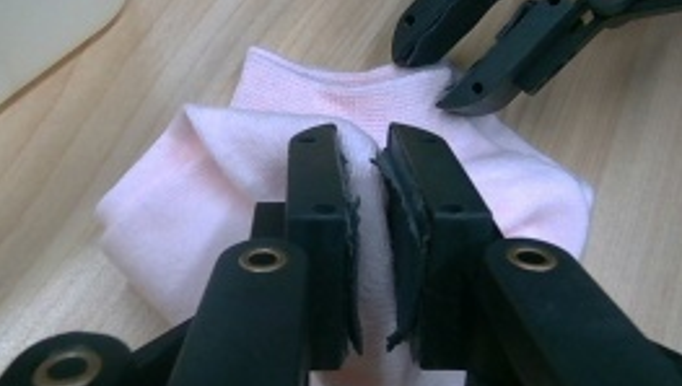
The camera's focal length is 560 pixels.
Figure out the depth difference between the point at (45, 327) and the closer point at (496, 322)
1: 0.7 cm
2: 2.8 cm
3: 5.5 cm
4: 1.4 cm
3
Distance between the point at (621, 348) and the point at (496, 322) please
1.4 cm
please estimate depth for the sock at (200, 169)
1: 10.7 cm
2: 6.7 cm
1
Depth estimate for the point at (130, 301), please.
1: 46.8 cm
2: 6.7 cm
3: 12.9 cm
4: 24.6 cm
3
I'd like to know which is nearer the camera: the point at (92, 133) or the point at (621, 348).
1: the point at (621, 348)
2: the point at (92, 133)
1
